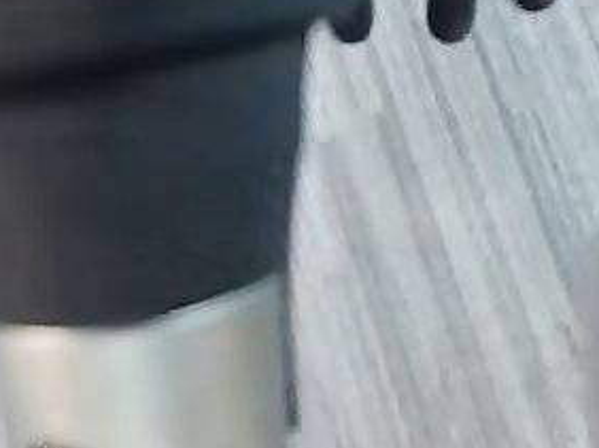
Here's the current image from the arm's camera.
What is the distance between the camera and the spot at pixel x=209, y=345?
=> 0.066 metres.
Estimate the camera's range to the spot at pixel x=160, y=423.
=> 0.067 metres, roughly.
Check the photo: how much farther is the spot at pixel x=406, y=362 than the spot at pixel x=158, y=296?
=> 0.604 metres more distance.
How far off is the spot at pixel x=207, y=372 from whoever took this picture?
=> 0.066 metres, roughly.
What distance separates the spot at pixel x=217, y=364 from the camera?
=> About 0.067 metres.
Straight-line distance, the spot at pixel x=158, y=296 to the spot at pixel x=209, y=345?
=> Around 0.007 metres.
Quick one: depth of the spot at pixel x=187, y=54?
=> That's 0.051 metres.
